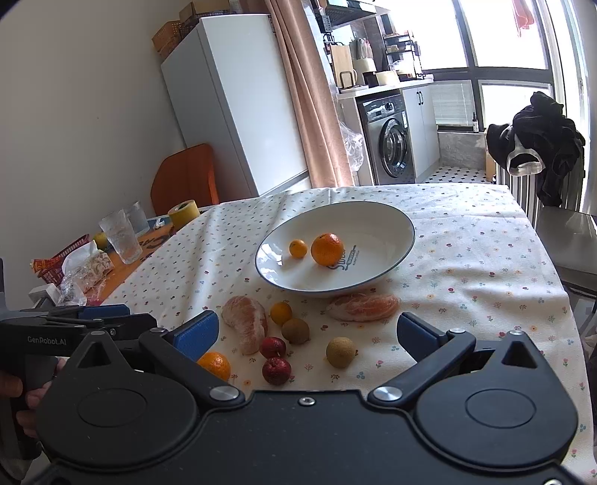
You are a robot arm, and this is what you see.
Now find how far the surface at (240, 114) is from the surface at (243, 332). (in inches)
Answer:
~39.7in
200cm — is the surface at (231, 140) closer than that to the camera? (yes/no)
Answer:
yes
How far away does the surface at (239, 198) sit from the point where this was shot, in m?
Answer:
~1.277m
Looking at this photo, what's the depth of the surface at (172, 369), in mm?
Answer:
~63mm
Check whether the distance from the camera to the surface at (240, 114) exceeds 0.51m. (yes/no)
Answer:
yes
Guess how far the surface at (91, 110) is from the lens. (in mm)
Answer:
~957mm
